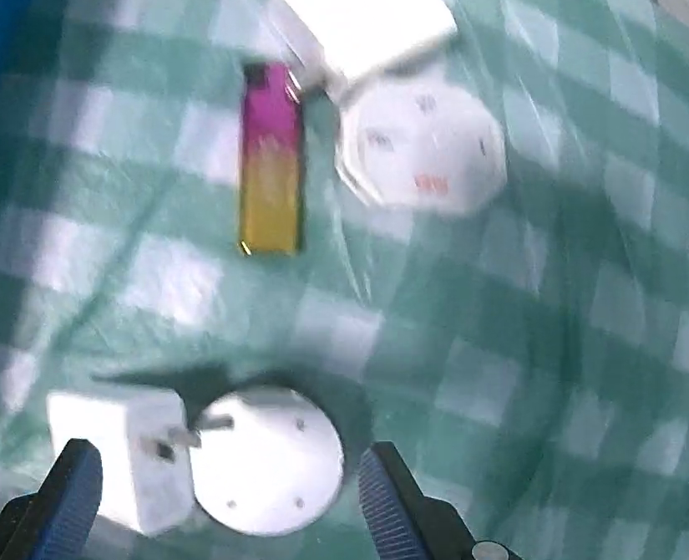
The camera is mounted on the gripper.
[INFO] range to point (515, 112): 224 mm.
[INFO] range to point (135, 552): 193 mm.
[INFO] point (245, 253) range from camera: 203 mm.
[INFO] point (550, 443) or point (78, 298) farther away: Point (550, 443).
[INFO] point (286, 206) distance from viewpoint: 197 mm.
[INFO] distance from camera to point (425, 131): 196 mm.
